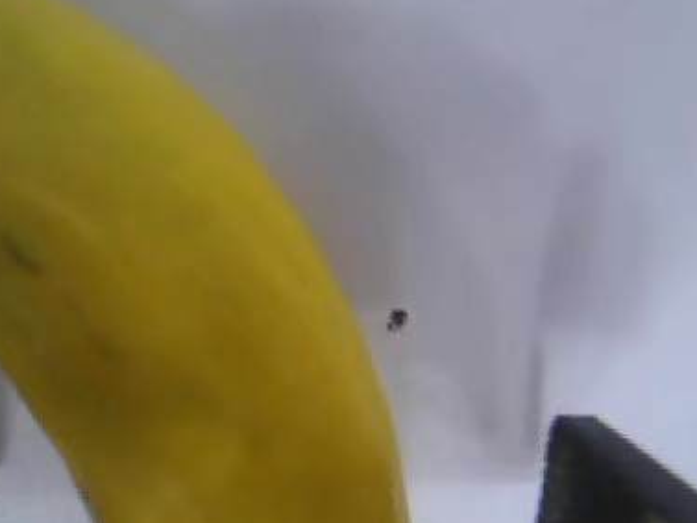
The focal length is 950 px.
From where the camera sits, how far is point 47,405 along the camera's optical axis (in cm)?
11.0

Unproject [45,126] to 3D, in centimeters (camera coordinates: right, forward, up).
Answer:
(-3.3, 10.1, 1.5)

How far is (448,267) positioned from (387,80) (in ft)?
0.089

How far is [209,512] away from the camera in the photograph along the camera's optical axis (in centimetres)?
11.4

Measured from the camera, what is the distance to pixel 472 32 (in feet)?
0.419

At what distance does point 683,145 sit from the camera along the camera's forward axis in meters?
0.136

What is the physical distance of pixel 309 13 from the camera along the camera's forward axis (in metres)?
0.123

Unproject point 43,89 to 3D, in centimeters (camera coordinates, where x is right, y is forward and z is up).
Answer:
(-3.3, 10.1, 1.9)

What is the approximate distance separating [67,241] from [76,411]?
0.070ft

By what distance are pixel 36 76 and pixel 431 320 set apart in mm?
63

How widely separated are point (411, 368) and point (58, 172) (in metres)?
0.057

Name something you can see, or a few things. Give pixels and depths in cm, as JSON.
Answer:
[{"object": "banana", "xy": [143, 344], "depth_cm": 10.6}]

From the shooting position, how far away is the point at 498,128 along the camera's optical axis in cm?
13.1

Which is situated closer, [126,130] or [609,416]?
[126,130]

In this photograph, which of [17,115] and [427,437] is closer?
[17,115]

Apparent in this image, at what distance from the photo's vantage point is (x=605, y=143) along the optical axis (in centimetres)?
13.4

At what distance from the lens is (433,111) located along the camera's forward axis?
5.05 inches

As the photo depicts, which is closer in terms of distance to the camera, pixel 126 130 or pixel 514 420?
pixel 126 130
